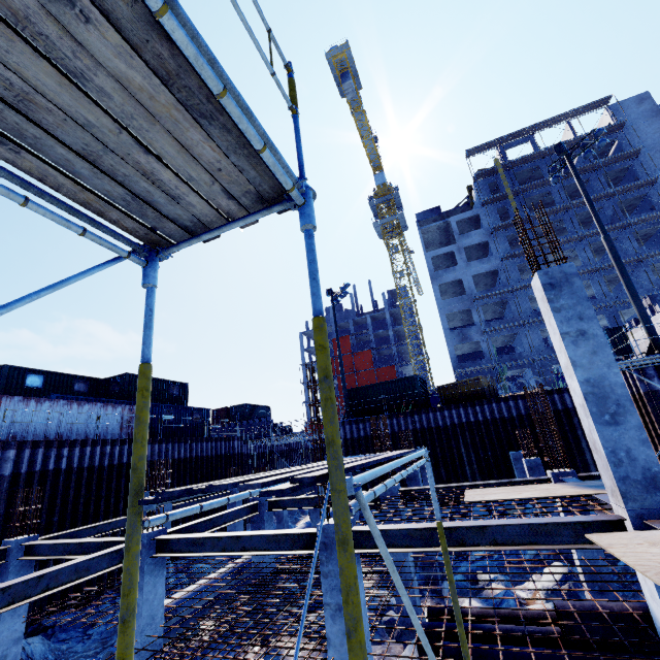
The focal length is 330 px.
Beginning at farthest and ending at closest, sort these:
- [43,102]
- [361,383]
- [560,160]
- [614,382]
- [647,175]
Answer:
[361,383], [647,175], [560,160], [614,382], [43,102]

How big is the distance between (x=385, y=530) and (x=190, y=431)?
2295 cm

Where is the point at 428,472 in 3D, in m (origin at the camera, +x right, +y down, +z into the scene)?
(1.55, 2.25, 5.21)

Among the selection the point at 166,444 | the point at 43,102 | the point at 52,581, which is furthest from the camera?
the point at 166,444

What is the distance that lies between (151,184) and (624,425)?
690 cm

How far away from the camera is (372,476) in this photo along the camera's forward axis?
7.64 ft

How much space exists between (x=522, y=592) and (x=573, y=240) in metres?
37.6

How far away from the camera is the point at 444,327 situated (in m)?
39.3

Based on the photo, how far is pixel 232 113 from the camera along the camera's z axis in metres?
1.67

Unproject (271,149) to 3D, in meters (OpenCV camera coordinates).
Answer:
(-0.36, -1.11, 2.03)

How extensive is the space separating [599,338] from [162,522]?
21.8ft

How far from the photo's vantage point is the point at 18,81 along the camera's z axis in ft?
5.20

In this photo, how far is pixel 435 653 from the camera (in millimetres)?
7418

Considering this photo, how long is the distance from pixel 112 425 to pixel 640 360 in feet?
85.7

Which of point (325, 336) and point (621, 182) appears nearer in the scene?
point (325, 336)

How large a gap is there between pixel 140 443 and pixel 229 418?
150 feet

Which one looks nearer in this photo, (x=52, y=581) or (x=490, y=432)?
(x=52, y=581)

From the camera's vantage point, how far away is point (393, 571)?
84.8 inches

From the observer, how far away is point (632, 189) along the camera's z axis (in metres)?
35.3

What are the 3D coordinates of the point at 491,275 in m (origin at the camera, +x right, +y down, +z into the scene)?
(20.40, -6.84, 41.72)

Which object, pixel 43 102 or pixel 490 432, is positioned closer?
pixel 43 102

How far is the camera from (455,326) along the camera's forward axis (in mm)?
46406

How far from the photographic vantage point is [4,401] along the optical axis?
15.5 m
